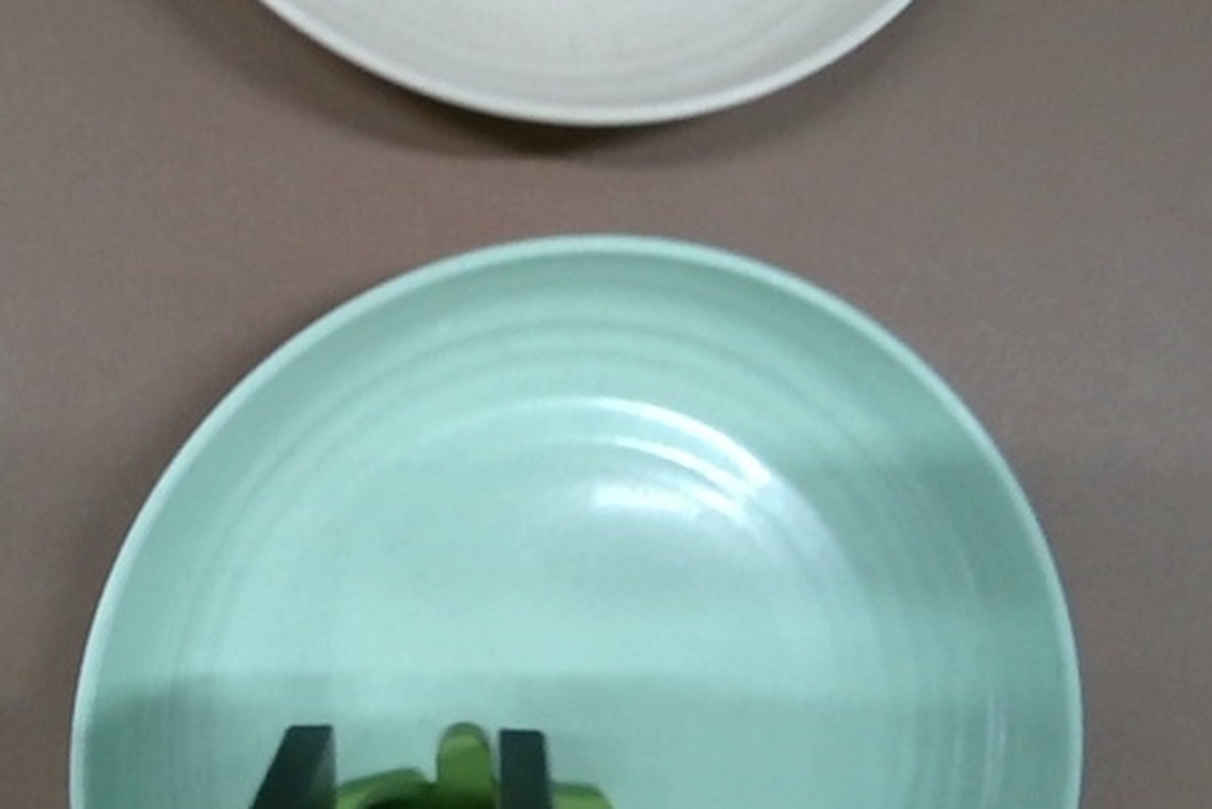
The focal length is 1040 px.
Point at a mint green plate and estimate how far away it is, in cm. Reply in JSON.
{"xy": [626, 497], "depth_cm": 22.1}
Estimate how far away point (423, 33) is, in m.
0.212
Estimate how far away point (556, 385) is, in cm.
21.5
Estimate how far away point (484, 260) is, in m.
0.193
